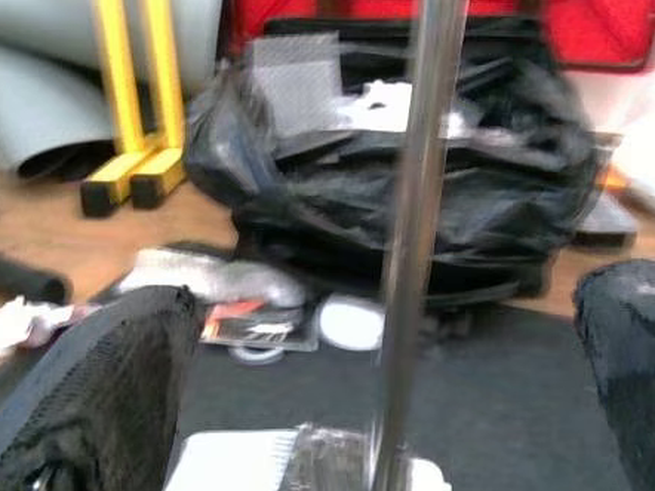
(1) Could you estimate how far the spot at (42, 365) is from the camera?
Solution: Close to 7.9 centimetres.
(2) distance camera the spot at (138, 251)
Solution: 94.9 centimetres or so.
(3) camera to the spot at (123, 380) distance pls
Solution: It's 7.4 centimetres away.
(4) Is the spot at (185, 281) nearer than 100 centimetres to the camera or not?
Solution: yes
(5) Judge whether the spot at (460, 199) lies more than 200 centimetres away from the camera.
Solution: no
